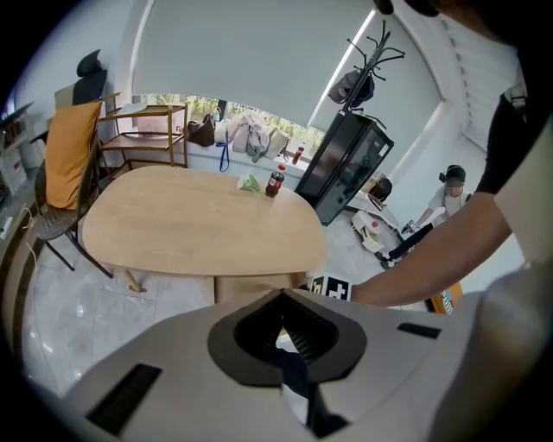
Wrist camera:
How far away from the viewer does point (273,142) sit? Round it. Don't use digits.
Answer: One hundred four centimetres.
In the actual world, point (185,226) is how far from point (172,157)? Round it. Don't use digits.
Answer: Sixty-six centimetres.
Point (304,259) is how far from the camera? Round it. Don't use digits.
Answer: Forty-six centimetres.
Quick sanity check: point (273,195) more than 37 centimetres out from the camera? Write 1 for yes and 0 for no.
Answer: 1
